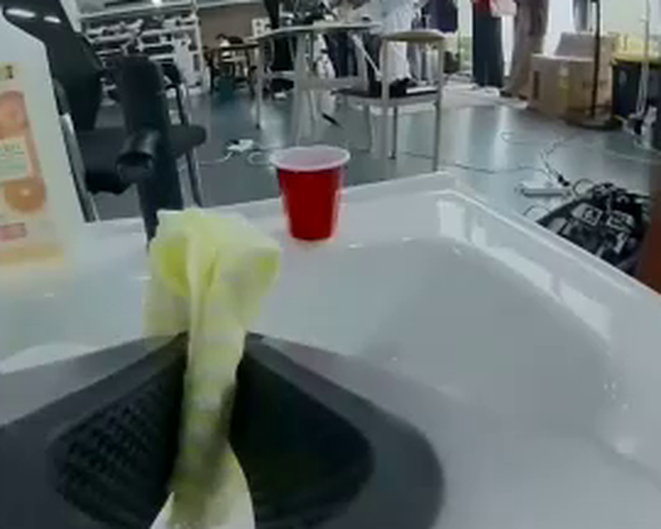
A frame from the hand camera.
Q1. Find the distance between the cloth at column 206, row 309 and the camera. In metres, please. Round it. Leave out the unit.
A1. 0.1

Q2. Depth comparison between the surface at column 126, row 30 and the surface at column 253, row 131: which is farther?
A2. surface at column 126, row 30

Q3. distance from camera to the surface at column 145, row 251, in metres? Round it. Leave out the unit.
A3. 0.3

